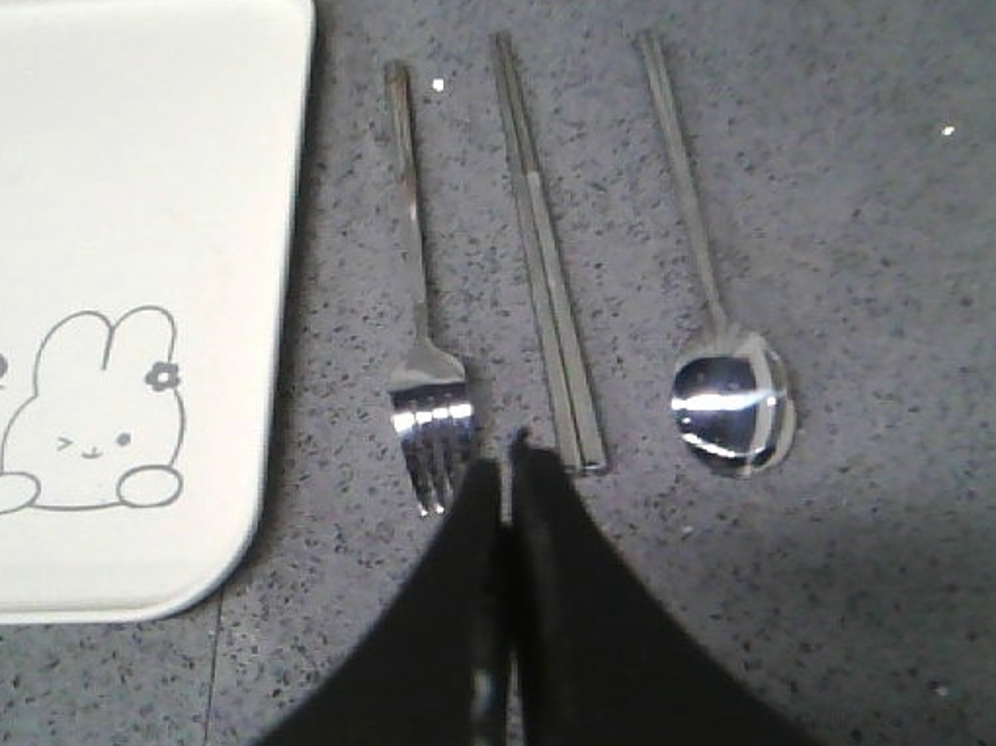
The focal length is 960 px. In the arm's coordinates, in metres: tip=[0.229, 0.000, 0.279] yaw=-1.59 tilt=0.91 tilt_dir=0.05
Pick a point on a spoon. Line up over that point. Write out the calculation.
Spoon: pixel (733, 413)
Spot straight below the gripper: (577, 713)
Error right in the picture ≈ 0.052 m
Error up in the picture ≈ 0.082 m
Picture right, in the arm's axes = (cos(yaw), sin(yaw)) = (cos(-1.59), sin(-1.59)) = (-0.019, -1.000)
Picture up, in the arm's axes = (-sin(yaw), cos(yaw)) = (1.000, -0.019)
Move = error right * picture right + error up * picture up = 0.052 * (-0.019, -1.000) + 0.082 * (1.000, -0.019) = (0.081, -0.054) m
New position = tip + move = (0.229, 0.000) + (0.081, -0.054) = (0.310, -0.054) m
Length of the move = sqrt(0.081^2 + (-0.054)^2) = 0.097 m
Lined up before moving (within 0.02 m)? 0.097 >= 0.02, so no
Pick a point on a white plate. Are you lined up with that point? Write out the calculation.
White plate: pixel (92, 131)
Spot straight below the gripper: (577, 713)
Error right in the picture ≈ -0.177 m
Error up in the picture ≈ 0.210 m
Picture right, in the arm's axes = (cos(yaw), sin(yaw)) = (cos(-1.59), sin(-1.59)) = (-0.019, -1.000)
Picture up, in the arm's axes = (-sin(yaw), cos(yaw)) = (1.000, -0.019)
Move = error right * picture right + error up * picture up = -0.177 * (-0.019, -1.000) + 0.210 * (1.000, -0.019) = (0.213, 0.173) m
New position = tip + move = (0.229, 0.000) + (0.213, 0.173) = (0.442, 0.173) m
Length of the move = sqrt(0.213^2 + 0.173^2) = 0.274 m
Lined up (within 0.02 m)? 0.274 >= 0.02, so no
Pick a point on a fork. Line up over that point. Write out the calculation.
Fork: pixel (434, 418)
Spot straight below the gripper: (577, 713)
Error right in the picture ≈ -0.039 m
Error up in the picture ≈ 0.080 m
Picture right, in the arm's axes = (cos(yaw), sin(yaw)) = (cos(-1.59), sin(-1.59)) = (-0.019, -1.000)
Picture up, in the arm's axes = (-sin(yaw), cos(yaw)) = (1.000, -0.019)
Move = error right * picture right + error up * picture up = -0.039 * (-0.019, -1.000) + 0.080 * (1.000, -0.019) = (0.081, 0.037) m
New position = tip + move = (0.229, 0.000) + (0.081, 0.037) = (0.310, 0.037) m
Length of the move = sqrt(0.081^2 + 0.037^2) = 0.089 m
Lined up before moving (within 0.02 m)? 0.089 >= 0.02, so no
